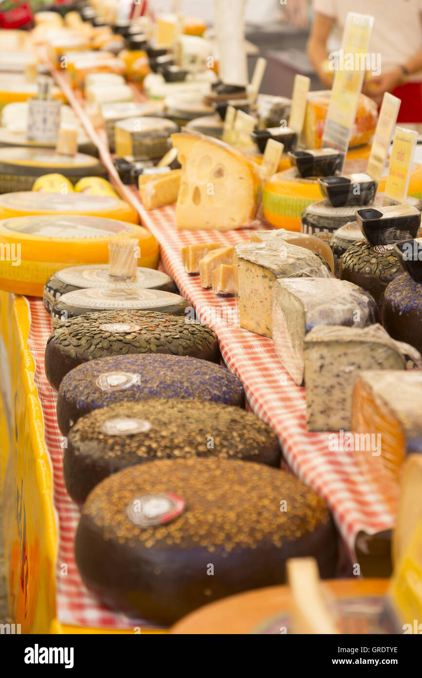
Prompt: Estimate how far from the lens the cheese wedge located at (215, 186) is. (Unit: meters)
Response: 1.964 meters

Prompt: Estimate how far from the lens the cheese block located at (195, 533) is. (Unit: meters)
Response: 1.185 meters

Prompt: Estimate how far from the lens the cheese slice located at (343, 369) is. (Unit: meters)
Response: 1.317 meters

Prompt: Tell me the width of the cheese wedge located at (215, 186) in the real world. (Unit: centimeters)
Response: 15.7 centimeters

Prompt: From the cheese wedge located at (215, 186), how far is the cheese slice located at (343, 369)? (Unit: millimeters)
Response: 718 millimeters

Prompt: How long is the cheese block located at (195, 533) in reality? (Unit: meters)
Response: 0.253 meters

